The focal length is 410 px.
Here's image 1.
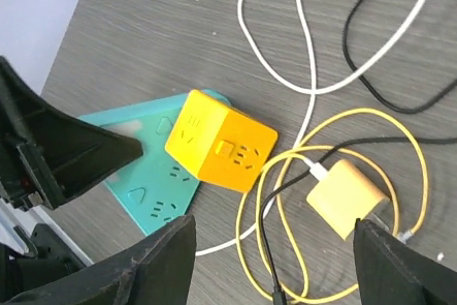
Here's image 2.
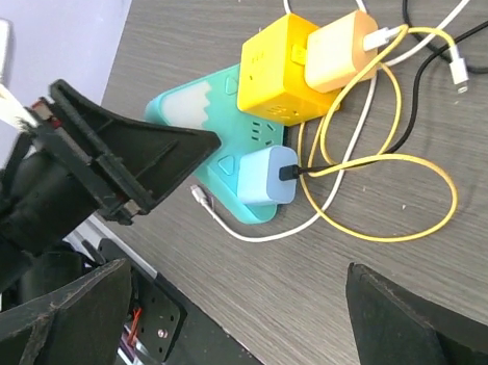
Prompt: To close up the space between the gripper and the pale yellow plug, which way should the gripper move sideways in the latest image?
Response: right

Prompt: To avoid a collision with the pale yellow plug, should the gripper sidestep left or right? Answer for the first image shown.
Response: left

